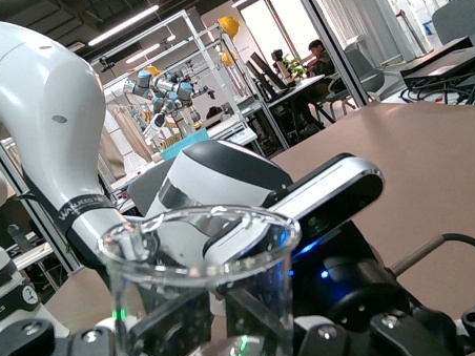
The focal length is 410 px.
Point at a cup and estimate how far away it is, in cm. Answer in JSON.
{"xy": [201, 274], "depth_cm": 9.4}
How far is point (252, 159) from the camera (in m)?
0.30
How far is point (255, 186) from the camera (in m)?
0.29
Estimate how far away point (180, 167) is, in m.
0.32
